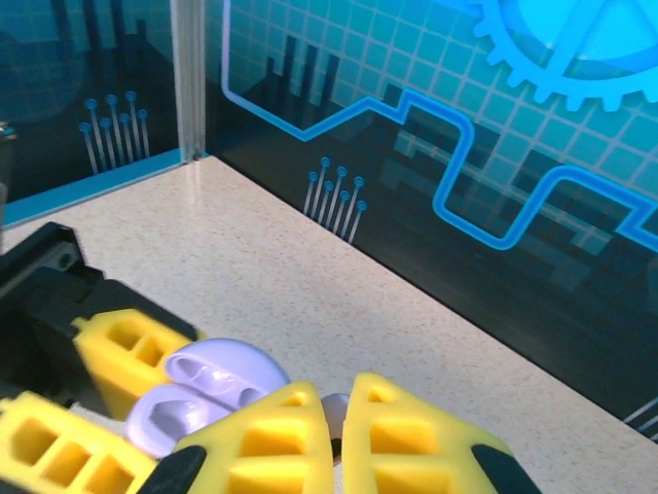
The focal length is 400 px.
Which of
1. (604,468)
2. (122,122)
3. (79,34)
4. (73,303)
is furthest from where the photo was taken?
(122,122)

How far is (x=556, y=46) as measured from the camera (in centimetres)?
43.7

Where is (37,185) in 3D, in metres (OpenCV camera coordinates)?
(-0.510, -0.114, 0.693)

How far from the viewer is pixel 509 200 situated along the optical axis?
54.1 centimetres

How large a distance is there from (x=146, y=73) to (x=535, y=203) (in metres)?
0.70

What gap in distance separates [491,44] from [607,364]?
455 mm

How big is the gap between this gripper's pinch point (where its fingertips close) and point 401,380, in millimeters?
494

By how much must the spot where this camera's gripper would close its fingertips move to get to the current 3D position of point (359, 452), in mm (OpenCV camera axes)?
(3, -4, -32)

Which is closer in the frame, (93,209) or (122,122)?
(93,209)

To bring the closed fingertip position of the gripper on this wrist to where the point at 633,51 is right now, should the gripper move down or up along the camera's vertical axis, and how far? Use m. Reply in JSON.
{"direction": "up", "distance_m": 0.235}

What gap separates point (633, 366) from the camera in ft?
1.75

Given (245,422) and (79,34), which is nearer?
(245,422)

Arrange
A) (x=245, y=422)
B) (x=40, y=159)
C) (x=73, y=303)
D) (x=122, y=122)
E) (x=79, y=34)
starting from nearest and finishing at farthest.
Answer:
(x=245, y=422)
(x=73, y=303)
(x=79, y=34)
(x=40, y=159)
(x=122, y=122)

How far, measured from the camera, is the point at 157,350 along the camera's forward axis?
0.471 ft

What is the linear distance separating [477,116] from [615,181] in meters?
0.18

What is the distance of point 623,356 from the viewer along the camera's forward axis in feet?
1.76

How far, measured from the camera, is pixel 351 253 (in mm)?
730

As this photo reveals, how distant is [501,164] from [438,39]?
0.585 ft

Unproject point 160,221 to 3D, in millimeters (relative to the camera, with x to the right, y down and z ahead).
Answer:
(-293, -51, 694)

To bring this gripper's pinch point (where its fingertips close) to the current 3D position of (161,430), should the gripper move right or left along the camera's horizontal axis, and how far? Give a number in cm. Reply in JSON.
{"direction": "left", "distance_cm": 5.2}

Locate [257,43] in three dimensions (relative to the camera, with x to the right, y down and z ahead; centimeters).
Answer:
(-12.5, -35.4, 68.4)

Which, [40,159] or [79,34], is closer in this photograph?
[79,34]

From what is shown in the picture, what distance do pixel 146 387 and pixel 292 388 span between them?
7.6cm

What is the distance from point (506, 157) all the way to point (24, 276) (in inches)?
20.57

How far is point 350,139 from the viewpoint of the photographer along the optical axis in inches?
25.78

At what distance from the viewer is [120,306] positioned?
5.77 inches

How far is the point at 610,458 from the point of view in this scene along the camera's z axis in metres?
0.53
